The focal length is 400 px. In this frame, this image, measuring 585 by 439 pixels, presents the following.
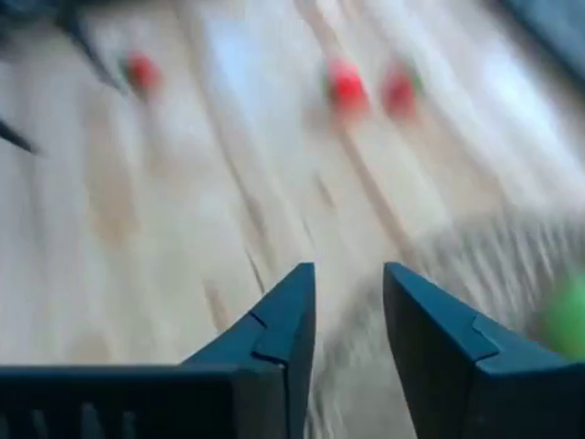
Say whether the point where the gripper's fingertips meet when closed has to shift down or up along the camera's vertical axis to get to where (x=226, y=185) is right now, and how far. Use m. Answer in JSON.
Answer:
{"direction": "up", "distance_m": 0.050}

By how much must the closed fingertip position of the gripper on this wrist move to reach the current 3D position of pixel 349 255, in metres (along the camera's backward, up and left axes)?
(-0.226, -0.012, -0.029)

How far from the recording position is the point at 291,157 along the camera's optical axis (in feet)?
1.258

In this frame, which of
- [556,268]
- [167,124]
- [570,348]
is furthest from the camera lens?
[167,124]

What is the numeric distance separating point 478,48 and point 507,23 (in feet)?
0.165

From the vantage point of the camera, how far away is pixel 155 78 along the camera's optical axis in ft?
1.492

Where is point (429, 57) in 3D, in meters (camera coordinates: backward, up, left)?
(-0.412, 0.172, -0.146)

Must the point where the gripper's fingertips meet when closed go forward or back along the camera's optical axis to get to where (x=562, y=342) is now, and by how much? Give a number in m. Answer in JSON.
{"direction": "forward", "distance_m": 0.136}

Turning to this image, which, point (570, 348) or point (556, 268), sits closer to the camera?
point (570, 348)

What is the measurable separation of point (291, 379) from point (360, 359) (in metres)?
0.247

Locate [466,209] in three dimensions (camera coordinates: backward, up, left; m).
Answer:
(-0.335, 0.009, -0.151)

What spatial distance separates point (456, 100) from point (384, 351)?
254 millimetres

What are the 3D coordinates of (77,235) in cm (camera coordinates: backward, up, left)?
(-38.1, -1.5, 19.7)

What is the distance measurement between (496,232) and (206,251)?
0.248m

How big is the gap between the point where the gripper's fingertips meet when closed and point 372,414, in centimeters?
20.9

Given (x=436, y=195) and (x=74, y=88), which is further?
(x=74, y=88)

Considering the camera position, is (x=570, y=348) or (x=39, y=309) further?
(x=39, y=309)

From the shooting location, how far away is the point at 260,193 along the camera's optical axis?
1.222 ft

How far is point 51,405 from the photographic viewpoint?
3.7 cm

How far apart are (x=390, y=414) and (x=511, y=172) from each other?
23.0 cm

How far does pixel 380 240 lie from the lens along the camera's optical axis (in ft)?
1.099

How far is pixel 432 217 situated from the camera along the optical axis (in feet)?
1.104

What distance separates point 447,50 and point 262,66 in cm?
20.1

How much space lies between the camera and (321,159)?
0.379 meters

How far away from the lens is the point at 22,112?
1.510 feet

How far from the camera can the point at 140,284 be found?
0.351 meters

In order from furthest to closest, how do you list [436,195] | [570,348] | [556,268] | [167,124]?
[167,124] > [436,195] > [556,268] > [570,348]
